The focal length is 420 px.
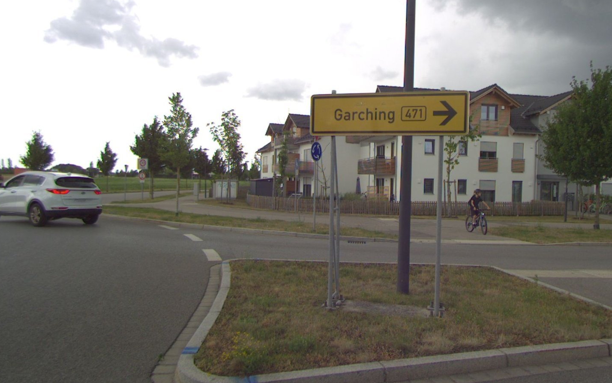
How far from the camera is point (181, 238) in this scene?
10.7 meters

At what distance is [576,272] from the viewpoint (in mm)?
7262

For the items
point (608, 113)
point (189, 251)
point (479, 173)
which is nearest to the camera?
point (189, 251)

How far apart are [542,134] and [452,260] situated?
13259 mm

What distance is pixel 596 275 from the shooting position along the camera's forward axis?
7.02 metres

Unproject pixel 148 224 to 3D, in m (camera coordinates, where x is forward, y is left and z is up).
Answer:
(13.62, 4.95, -1.01)

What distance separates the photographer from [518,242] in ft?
38.7

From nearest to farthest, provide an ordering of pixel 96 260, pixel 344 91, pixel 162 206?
pixel 344 91 < pixel 96 260 < pixel 162 206

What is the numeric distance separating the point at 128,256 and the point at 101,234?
11.8 feet

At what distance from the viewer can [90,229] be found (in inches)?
476

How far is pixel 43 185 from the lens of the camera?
13.1 m

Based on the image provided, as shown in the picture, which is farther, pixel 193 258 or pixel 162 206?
pixel 162 206

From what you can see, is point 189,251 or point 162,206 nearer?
point 189,251

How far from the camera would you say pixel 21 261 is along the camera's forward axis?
23.8 feet

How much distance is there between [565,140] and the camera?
17304 millimetres

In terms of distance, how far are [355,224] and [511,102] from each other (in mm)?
23143

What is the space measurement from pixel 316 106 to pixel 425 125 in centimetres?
124

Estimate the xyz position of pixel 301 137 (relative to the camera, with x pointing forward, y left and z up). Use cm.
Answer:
(480, 4, 59)

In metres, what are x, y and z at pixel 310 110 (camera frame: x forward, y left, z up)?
(4.85, -0.06, 0.89)

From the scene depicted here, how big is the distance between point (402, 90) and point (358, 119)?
0.57 metres

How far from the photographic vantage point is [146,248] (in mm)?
8790

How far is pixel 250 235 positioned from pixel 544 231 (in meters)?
10.3
